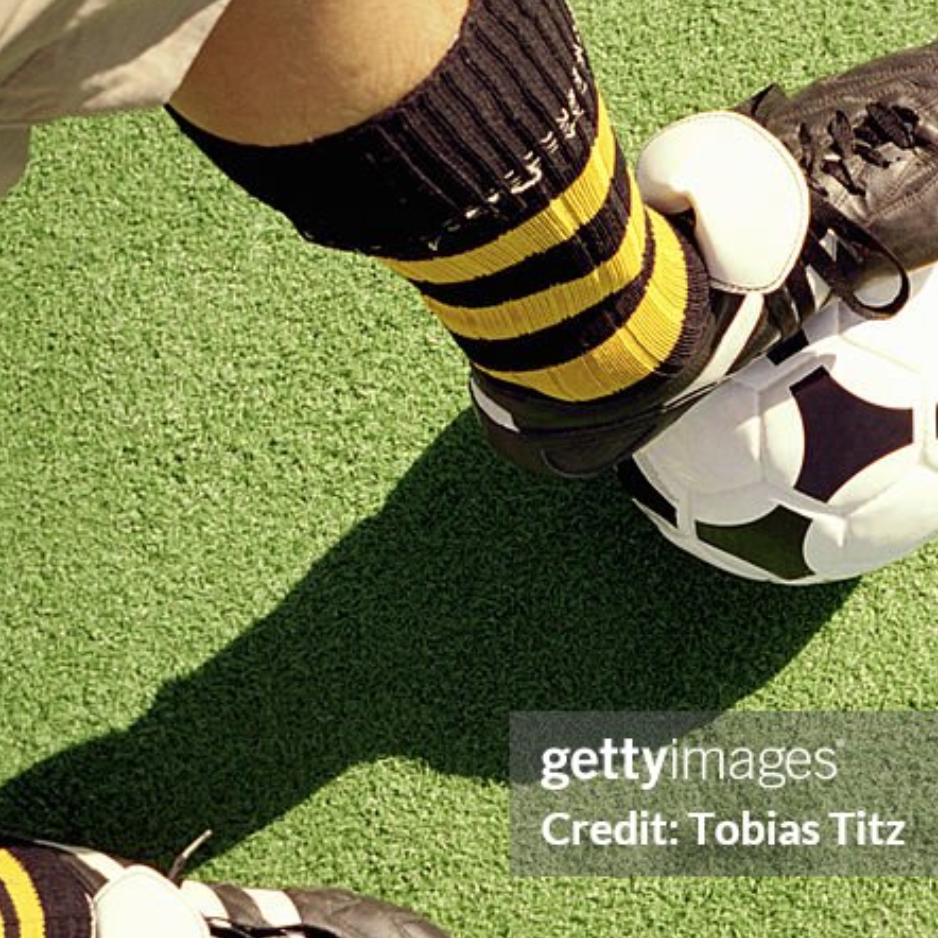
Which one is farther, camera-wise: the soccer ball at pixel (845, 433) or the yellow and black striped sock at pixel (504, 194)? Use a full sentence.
Out of the soccer ball at pixel (845, 433) and the yellow and black striped sock at pixel (504, 194), the one further from the camera is the soccer ball.
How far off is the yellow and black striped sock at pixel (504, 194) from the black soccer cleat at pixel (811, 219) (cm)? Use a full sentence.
The distance from the black soccer cleat at pixel (811, 219) to the yellow and black striped sock at pixel (504, 194) is 29.4 cm.
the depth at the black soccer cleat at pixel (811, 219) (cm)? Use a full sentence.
From the viewpoint of this photo, the black soccer cleat at pixel (811, 219) is 100.9 cm away.
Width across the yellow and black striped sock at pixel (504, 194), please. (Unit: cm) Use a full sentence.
Side to side, the width of the yellow and black striped sock at pixel (504, 194) is about 9.6 cm.
